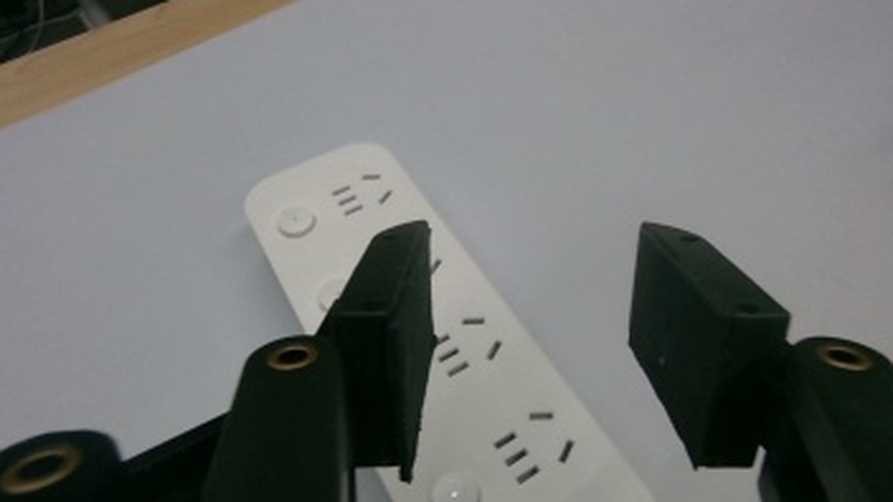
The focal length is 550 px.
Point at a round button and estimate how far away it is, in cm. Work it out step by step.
Location: (455, 490)
Opposite edges: (432, 498), (480, 498)
Apparent span = 480 − 432 = 48 px
Real span ≈ 1.4 cm
Distance = focal length × real span / apparent span = 550 × 1.4 / 48 = 16.0 cm
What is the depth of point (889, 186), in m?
0.279
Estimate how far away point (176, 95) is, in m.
0.321
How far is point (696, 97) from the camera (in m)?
0.318
